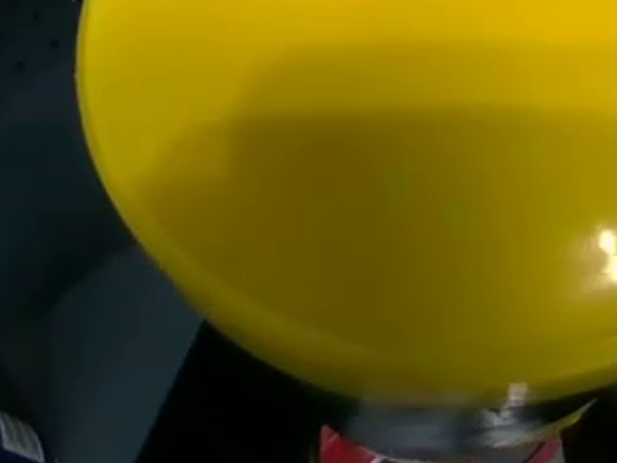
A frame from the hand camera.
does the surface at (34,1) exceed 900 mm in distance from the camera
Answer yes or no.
No
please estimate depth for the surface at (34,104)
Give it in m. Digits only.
0.46
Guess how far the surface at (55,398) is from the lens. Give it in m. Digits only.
0.36
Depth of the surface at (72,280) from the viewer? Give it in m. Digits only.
0.39
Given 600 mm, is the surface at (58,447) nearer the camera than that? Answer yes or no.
Yes
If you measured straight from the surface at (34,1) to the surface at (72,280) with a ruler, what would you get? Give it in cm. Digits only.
18
